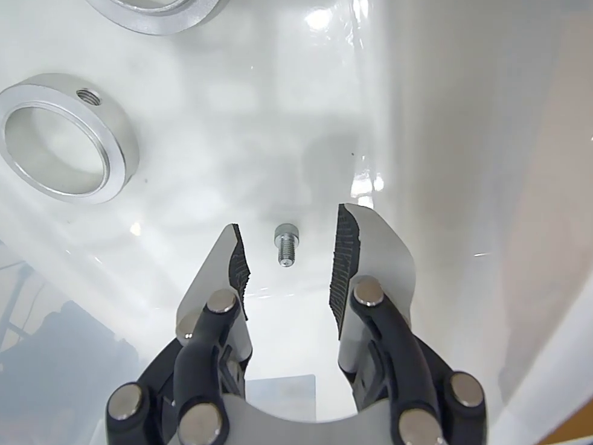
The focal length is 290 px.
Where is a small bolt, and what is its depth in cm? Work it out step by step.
Pixel: (285, 247)
Opposite edges: (286, 223), (286, 267)
Size in the image = 267 − 223 = 44 px
Actual size ≈ 2.2 cm
Distance = focal length × actual size / size in the image = 290 × 2.2 / 44 = 14.5 cm
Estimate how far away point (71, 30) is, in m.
0.093
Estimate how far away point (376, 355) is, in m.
0.073
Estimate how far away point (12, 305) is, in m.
0.149
